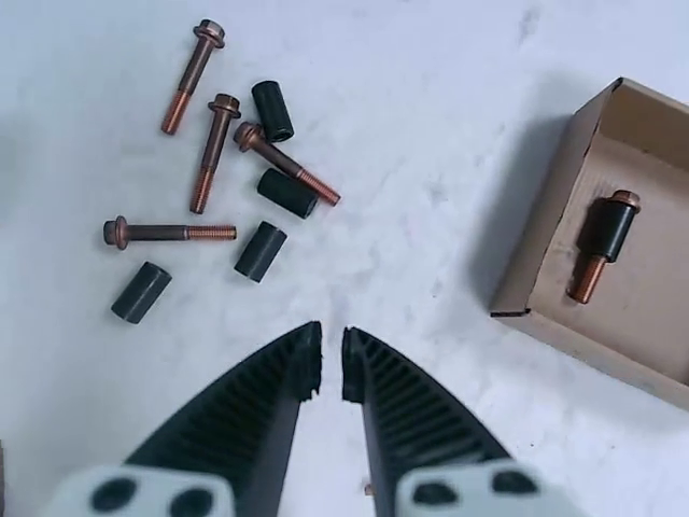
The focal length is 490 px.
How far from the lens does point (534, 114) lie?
305 millimetres

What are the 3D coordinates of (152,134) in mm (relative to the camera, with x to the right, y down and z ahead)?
(-115, -71, 300)

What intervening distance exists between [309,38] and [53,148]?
0.170 m

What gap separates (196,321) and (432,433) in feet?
0.725

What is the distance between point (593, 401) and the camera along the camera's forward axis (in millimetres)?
287

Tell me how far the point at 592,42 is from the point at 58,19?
1.103 ft

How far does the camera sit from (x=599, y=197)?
0.299m

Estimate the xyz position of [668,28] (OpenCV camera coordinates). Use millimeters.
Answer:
(212, -143, 314)

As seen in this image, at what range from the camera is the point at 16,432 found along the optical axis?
277mm

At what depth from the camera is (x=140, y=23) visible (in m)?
0.308

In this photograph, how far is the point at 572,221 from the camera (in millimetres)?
299

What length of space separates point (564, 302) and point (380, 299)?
4.36 inches

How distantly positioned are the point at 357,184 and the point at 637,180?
0.172 metres

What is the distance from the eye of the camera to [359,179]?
0.298m

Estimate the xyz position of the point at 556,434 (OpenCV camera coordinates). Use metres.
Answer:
(0.125, 0.106, 0.284)

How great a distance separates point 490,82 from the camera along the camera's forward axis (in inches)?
12.04

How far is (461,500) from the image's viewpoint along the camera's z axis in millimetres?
73

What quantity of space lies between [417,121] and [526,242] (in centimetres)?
9.8
